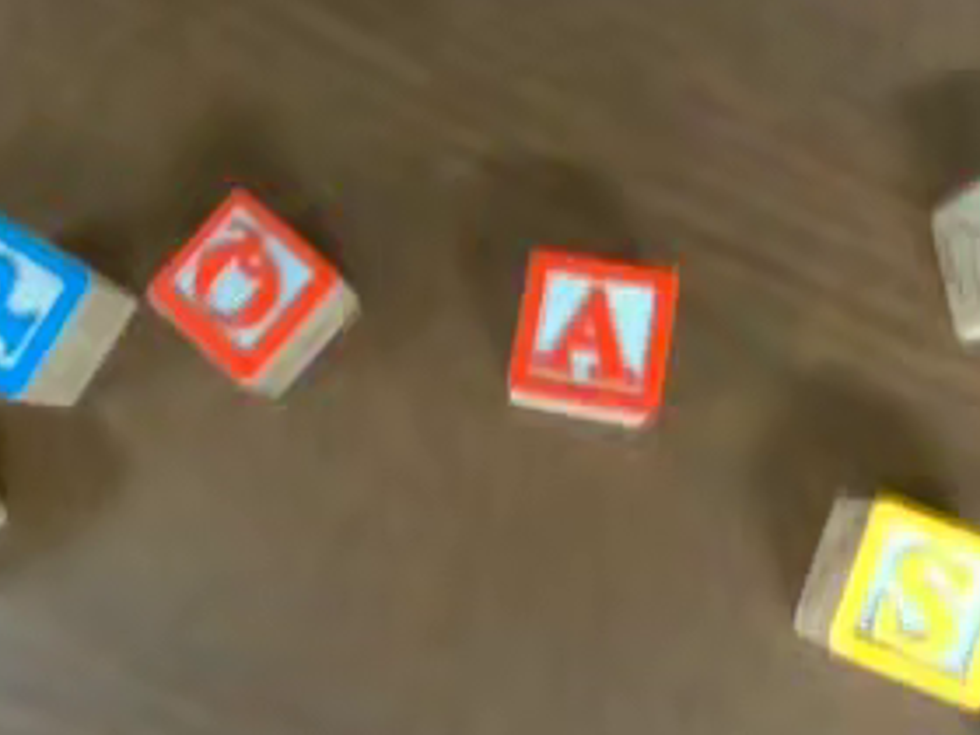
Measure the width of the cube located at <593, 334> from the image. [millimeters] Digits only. 31
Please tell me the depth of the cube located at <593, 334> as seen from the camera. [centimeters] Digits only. 22.8
